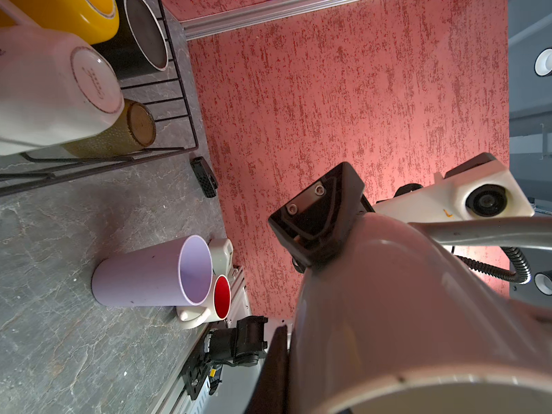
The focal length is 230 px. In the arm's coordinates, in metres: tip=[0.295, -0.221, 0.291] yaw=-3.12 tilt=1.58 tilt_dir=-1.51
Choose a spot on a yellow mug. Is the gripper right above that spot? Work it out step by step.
Yellow mug: pixel (75, 14)
Going straight down, the gripper lands: left of the picture
Gap right in the picture ≈ -0.179 m, after correcting for the viewing angle (in raw pixels, the point is right of the landing spot)
Gap up in the picture ≈ 0.185 m
Picture right, in the arm's axes = (cos(yaw), sin(yaw)) = (cos(-3.12), sin(-3.12)) = (-1.000, -0.022)
Picture up, in the arm's axes = (-sin(yaw), cos(yaw)) = (0.022, -1.000)
Move = gap right · picture right + gap up · picture up = -0.179 · (-1.000, -0.022) + 0.185 · (0.022, -1.000) = (0.183, -0.181) m
New position = tip + move = (0.295, -0.221) + (0.183, -0.181) = (0.478, -0.402) m
Distance to move = √(0.183² + (-0.181)²) = 0.257 m
Lined up (within 0.02 m)? 0.257 ≥ 0.02, so no
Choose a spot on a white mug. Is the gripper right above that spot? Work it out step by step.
White mug: pixel (32, 93)
Going straight down, the gripper lands: left of the picture
Gap right in the picture ≈ -0.119 m, after correcting for the viewing angle (in raw pixels, the point is right of the landing spot)
Gap up in the picture ≈ 0.111 m
Picture right, in the arm's axes = (cos(yaw), sin(yaw)) = (cos(-3.12), sin(-3.12)) = (-1.000, -0.022)
Picture up, in the arm's axes = (-sin(yaw), cos(yaw)) = (0.022, -1.000)
Move = gap right · picture right + gap up · picture up = -0.119 · (-1.000, -0.022) + 0.111 · (0.022, -1.000) = (0.121, -0.108) m
New position = tip + move = (0.295, -0.221) + (0.121, -0.108) = (0.416, -0.329) m
Distance to move = √(0.121² + (-0.108)²) = 0.162 m
Lined up (within 0.02 m)? 0.162 ≥ 0.02, so no
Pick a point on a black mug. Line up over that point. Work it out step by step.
Black mug: pixel (139, 39)
Going straight down, the gripper lands: left of the picture
Gap right in the picture ≈ -0.172 m, after correcting for the viewing angle (in raw pixels, the point is right of the landing spot)
Gap up in the picture ≈ 0.261 m
Picture right, in the arm's axes = (cos(yaw), sin(yaw)) = (cos(-3.12), sin(-3.12)) = (-1.000, -0.022)
Picture up, in the arm's axes = (-sin(yaw), cos(yaw)) = (0.022, -1.000)
Move = gap right · picture right + gap up · picture up = -0.172 · (-1.000, -0.022) + 0.261 · (0.022, -1.000) = (0.178, -0.257) m
New position = tip + move = (0.295, -0.221) + (0.178, -0.257) = (0.473, -0.478) m
Distance to move = √(0.178² + (-0.257)²) = 0.313 m
Lined up to begin with (within 0.02 m)? 0.313 ≥ 0.02, so no
